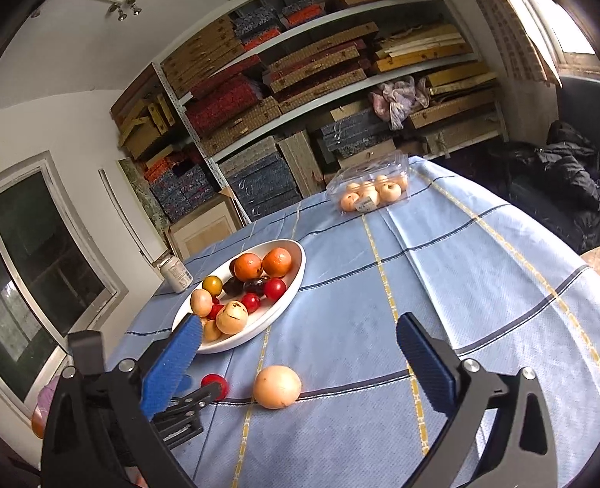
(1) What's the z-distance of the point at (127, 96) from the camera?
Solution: I'd say 1267 mm.
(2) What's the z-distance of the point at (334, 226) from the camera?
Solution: I'd say 467 mm.
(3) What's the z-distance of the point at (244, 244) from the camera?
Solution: I'd say 628 mm.
